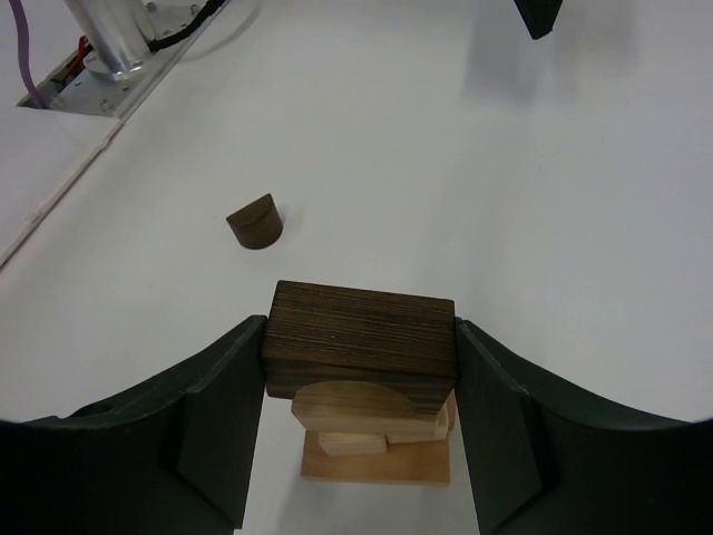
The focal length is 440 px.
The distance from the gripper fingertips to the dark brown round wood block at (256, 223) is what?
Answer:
171 millimetres
